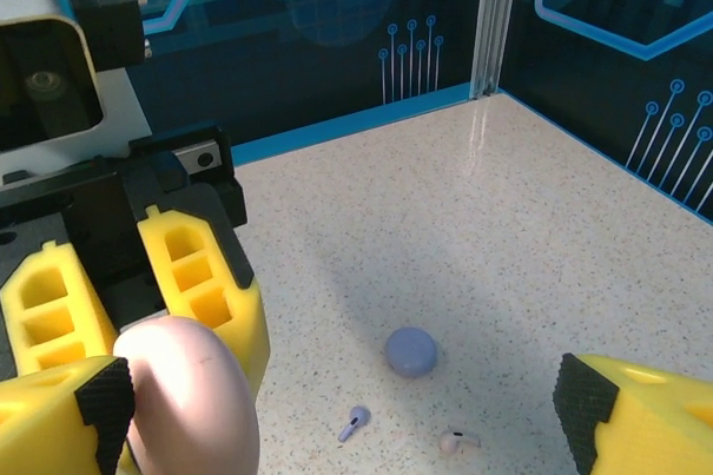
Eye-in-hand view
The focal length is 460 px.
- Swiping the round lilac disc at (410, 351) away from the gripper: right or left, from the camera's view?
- right
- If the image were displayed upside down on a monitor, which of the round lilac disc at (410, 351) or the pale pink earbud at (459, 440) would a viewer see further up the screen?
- the pale pink earbud
